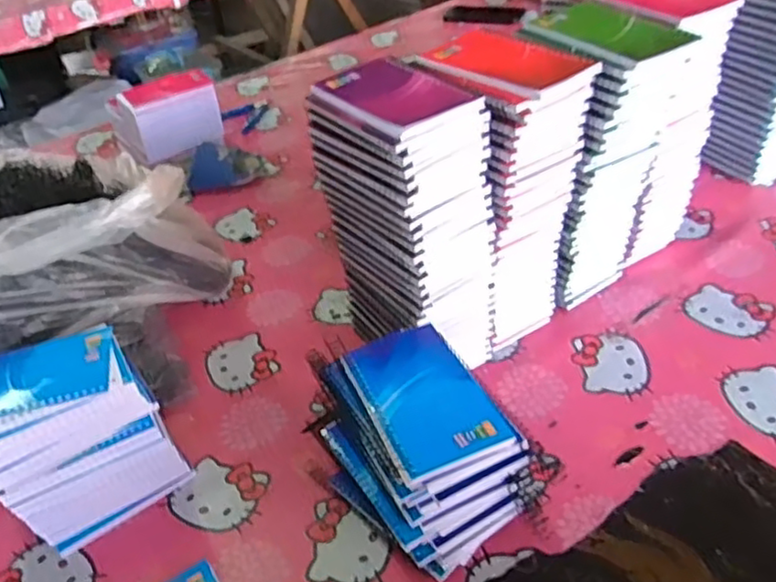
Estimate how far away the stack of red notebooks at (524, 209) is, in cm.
67.1
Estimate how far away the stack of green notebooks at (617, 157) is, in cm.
68.4
